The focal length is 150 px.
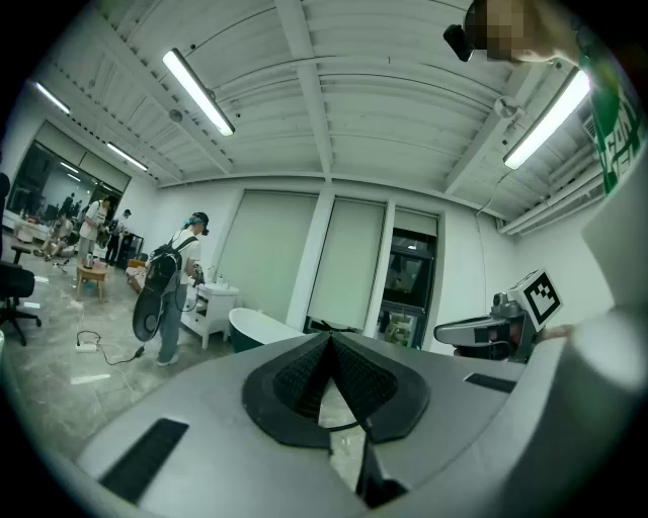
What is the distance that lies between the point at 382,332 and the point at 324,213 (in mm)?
1885

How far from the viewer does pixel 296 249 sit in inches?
86.95

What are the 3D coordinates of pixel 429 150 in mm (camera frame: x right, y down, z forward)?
(1198, -1269, 1368)

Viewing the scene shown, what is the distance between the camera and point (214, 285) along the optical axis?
1.80 meters

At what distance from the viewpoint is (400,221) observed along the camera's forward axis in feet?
6.97

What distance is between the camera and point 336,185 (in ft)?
7.13

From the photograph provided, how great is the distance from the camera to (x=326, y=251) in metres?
2.17

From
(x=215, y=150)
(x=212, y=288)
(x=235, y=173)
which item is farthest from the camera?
(x=235, y=173)

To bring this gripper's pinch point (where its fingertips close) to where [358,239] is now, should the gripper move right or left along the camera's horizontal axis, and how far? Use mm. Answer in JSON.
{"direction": "right", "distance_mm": 439}

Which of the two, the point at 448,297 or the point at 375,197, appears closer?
the point at 448,297

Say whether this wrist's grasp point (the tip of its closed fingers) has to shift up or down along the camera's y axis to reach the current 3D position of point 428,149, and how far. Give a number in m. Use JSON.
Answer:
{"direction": "up", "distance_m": 1.328}

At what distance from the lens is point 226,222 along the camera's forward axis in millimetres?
2351

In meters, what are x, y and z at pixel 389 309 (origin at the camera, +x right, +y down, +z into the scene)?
(0.851, 0.702, 1.965)

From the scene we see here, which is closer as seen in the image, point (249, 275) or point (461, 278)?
point (461, 278)

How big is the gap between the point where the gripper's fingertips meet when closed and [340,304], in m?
1.96

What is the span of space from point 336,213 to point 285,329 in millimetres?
1762

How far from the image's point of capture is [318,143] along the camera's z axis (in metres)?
1.51

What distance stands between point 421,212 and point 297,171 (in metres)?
1.99

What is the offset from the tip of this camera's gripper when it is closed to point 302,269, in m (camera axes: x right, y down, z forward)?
(-0.340, 0.097, 1.883)

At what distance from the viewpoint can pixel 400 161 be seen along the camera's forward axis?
1676mm

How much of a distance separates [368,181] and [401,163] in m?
0.52

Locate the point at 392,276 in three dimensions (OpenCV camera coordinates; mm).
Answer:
(925, 264, 2076)

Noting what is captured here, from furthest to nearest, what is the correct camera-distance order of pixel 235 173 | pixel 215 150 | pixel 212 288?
pixel 235 173 > pixel 215 150 > pixel 212 288

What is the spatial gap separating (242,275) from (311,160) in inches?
81.34

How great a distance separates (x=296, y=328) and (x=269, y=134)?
259.2 cm

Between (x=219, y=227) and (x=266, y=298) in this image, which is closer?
(x=266, y=298)

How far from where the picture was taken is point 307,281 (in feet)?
6.41
